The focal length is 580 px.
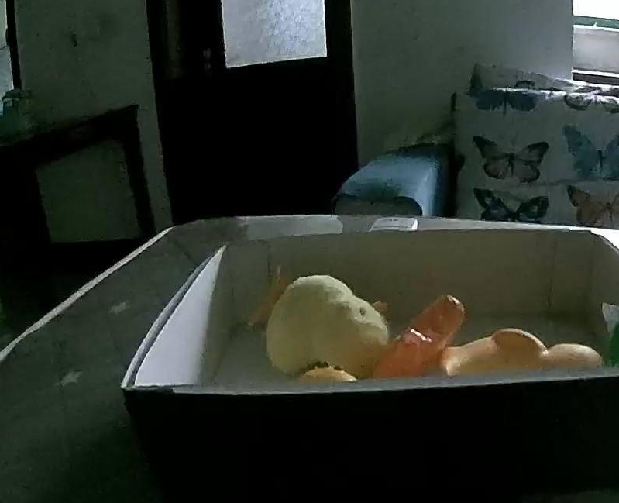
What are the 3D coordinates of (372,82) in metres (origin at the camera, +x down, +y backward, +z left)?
(-0.628, -2.055, -0.207)

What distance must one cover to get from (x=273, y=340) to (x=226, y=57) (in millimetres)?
2416

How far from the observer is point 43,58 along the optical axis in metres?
2.47

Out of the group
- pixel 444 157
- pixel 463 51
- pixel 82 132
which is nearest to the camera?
pixel 444 157

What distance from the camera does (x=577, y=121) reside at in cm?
152.5

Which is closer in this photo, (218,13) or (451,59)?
(451,59)

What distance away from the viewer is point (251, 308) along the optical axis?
429mm

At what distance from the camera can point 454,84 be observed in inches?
76.99

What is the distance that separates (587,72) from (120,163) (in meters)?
2.09

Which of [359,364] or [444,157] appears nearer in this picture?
[359,364]

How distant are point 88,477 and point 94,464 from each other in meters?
0.01

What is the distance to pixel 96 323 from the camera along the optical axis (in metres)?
0.50

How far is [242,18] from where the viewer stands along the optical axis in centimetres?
247.0

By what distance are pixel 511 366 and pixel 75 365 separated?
1.087 ft

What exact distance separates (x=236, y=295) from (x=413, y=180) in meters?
1.04

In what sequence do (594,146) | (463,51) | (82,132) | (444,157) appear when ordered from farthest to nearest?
(82,132) → (463,51) → (444,157) → (594,146)

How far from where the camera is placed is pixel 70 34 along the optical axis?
94.04 inches

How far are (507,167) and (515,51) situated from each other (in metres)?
0.54

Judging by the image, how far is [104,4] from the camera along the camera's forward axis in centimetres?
229.6

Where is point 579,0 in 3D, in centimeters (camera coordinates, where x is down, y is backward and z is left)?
(-123.9, -229.7, -115.5)

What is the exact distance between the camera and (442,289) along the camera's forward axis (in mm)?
406

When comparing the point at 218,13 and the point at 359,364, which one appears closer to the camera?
the point at 359,364

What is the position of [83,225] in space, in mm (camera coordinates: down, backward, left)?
(-177, -2750, 1136)
